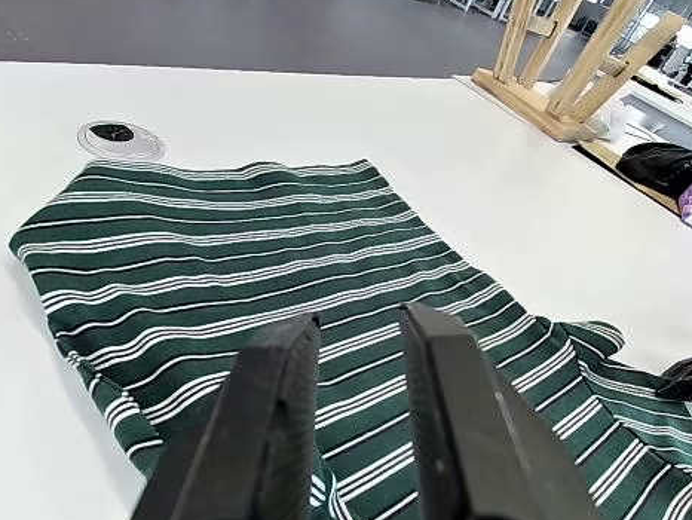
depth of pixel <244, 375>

7 centimeters

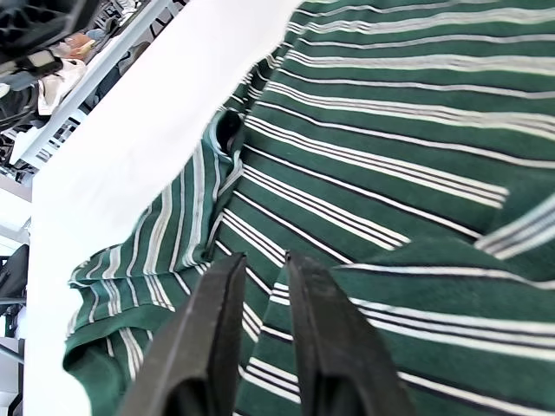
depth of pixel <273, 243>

19 centimeters

